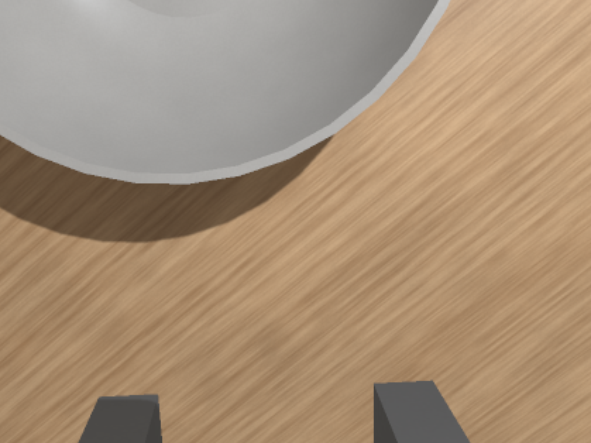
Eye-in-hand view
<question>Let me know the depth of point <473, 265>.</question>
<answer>25.1 centimeters.</answer>
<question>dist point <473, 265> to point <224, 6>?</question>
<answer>13.4 centimeters.</answer>
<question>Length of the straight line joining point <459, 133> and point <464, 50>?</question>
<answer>3.0 centimeters.</answer>
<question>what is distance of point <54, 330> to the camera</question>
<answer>24.9 centimeters.</answer>
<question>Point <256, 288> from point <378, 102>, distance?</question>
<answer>8.4 centimeters.</answer>
